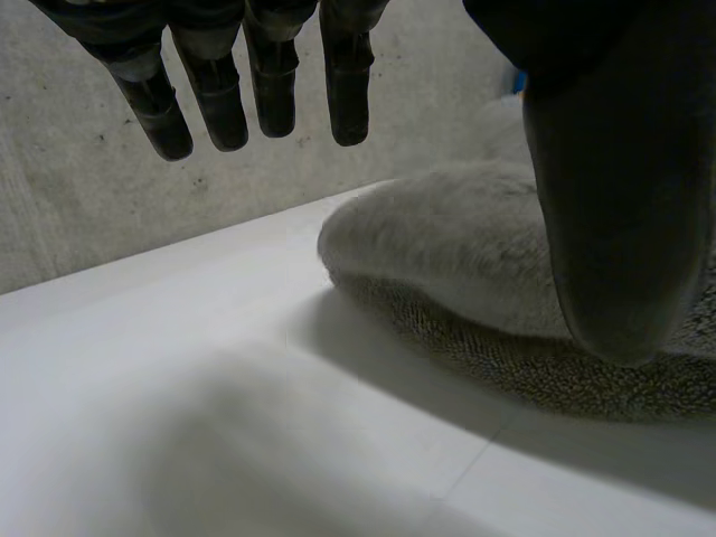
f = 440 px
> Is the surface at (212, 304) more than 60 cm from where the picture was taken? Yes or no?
No
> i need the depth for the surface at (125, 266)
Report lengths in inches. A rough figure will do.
21 in
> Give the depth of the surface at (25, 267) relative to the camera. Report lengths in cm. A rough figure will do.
50 cm
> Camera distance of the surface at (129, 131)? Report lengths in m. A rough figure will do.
0.56 m
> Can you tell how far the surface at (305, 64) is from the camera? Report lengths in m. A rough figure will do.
0.74 m
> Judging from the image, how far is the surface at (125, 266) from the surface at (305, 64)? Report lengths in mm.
451 mm
